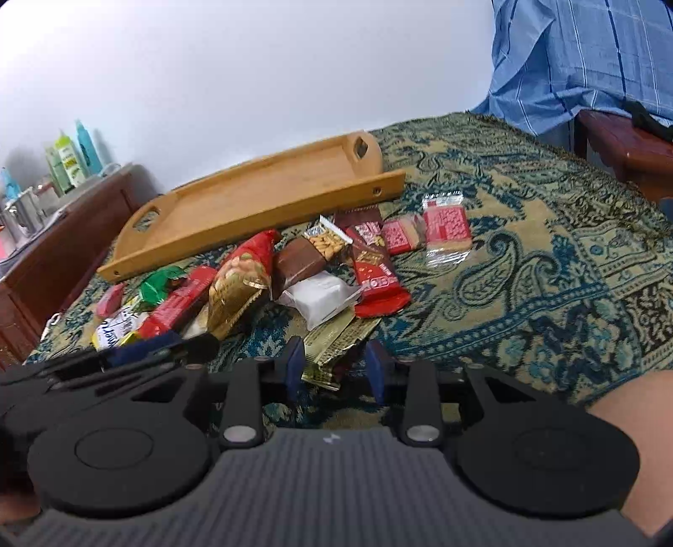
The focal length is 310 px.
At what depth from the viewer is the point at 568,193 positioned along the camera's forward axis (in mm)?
253

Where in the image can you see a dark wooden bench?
(626, 147)

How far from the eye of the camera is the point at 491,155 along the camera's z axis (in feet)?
1.170

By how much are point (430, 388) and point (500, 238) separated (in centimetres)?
18.8

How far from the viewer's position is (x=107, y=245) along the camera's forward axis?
1.870 ft

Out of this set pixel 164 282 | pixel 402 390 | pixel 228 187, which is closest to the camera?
pixel 402 390

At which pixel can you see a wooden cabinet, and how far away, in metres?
(63, 252), 0.430 metres

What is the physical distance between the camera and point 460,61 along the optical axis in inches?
24.14

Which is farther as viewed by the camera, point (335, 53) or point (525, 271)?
point (335, 53)

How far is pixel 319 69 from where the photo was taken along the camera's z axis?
0.631 meters

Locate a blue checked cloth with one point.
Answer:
(589, 50)

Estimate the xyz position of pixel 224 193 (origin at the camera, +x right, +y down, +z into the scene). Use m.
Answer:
(-0.170, -0.116, 0.461)

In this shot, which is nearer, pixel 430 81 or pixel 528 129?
pixel 528 129

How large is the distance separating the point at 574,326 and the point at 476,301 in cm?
7.0

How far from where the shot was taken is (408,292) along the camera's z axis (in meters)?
0.204

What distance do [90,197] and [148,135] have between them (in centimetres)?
26.0

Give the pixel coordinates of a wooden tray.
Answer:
[252, 206]

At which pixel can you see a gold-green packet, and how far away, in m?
(335,347), 0.180 m

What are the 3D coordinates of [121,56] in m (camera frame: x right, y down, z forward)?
(-0.561, -0.561, 0.542)

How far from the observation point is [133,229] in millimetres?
387

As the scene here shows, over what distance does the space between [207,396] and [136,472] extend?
4.2 centimetres

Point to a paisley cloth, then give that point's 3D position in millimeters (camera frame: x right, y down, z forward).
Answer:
(547,269), at (154, 1, 188)

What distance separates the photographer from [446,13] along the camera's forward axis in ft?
1.771
